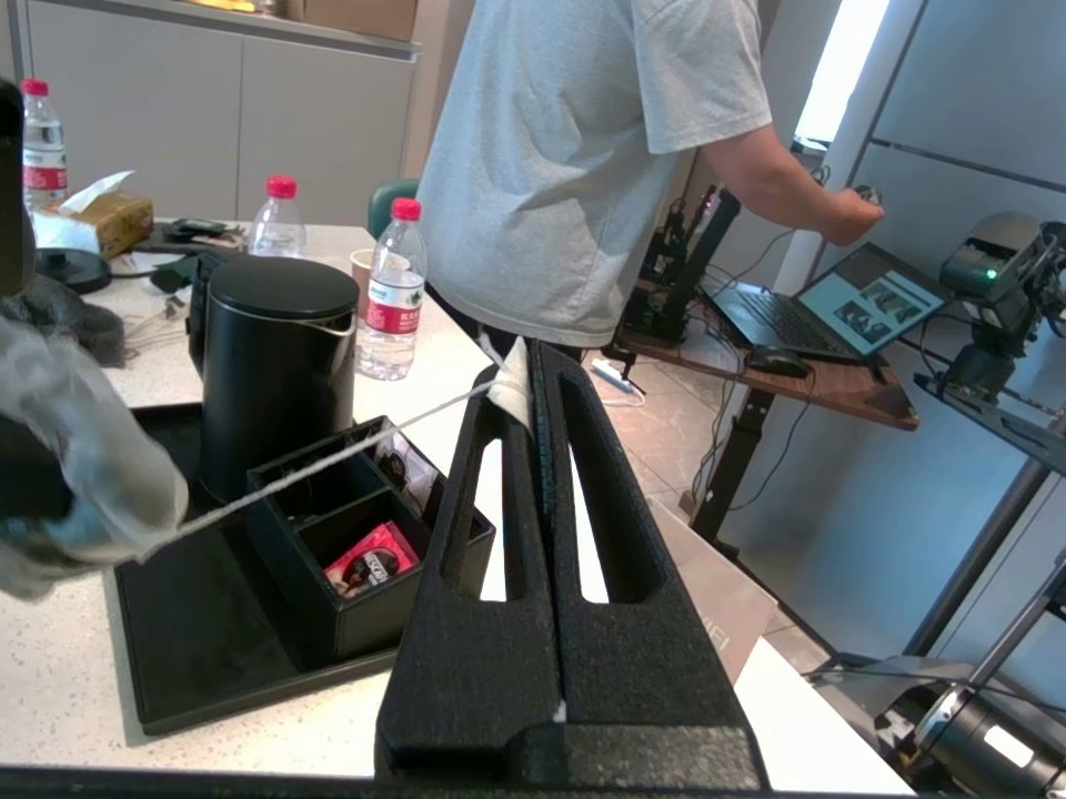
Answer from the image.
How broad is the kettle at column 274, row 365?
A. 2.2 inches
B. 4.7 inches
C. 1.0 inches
B
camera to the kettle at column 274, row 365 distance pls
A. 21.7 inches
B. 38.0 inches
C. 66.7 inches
A
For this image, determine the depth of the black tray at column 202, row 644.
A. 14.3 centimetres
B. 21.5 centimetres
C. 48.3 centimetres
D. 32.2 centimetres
C
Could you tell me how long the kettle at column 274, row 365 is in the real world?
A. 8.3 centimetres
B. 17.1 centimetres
B
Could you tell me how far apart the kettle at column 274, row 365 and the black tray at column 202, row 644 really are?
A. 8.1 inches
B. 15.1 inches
A
